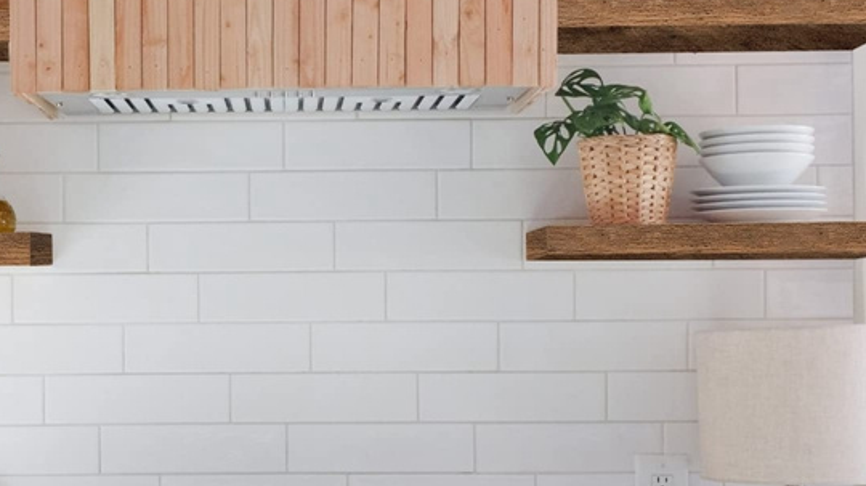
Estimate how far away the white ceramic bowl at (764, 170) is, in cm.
212.7
